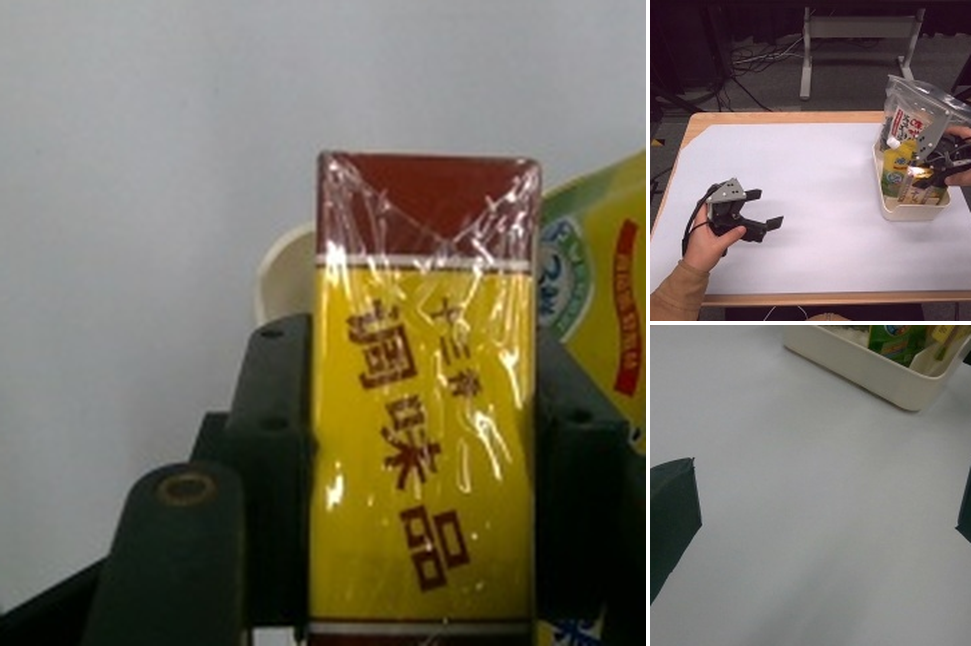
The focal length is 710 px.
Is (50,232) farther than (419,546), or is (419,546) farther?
(50,232)

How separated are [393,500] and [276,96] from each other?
0.221 m

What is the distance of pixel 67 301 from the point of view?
0.856 feet

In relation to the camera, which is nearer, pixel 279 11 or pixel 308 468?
pixel 308 468

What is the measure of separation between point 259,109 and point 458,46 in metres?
0.084

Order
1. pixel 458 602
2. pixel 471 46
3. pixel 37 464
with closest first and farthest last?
pixel 458 602 < pixel 37 464 < pixel 471 46

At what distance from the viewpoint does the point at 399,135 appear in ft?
0.909

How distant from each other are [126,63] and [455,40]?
0.420 ft

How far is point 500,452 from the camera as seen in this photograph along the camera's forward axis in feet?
0.263

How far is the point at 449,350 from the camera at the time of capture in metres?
0.081

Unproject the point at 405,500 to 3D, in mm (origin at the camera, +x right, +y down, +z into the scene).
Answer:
(9, 20, 80)

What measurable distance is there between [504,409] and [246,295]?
19.6cm

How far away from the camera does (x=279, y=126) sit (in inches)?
10.68

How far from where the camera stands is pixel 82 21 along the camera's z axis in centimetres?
26.2

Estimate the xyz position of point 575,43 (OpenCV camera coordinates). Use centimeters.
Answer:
(10.3, -11.4, 28.7)

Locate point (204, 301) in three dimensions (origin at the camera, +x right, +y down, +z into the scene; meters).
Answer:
(-0.045, -0.008, 0.267)

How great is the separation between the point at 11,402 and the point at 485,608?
22.3cm

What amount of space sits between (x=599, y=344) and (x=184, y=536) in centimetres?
13.0

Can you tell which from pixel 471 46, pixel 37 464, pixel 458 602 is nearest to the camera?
pixel 458 602

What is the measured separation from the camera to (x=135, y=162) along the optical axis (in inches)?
10.41

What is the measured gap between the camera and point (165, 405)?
26.5 centimetres

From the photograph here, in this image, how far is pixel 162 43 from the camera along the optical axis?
0.266 meters

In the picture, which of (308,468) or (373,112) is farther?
(373,112)
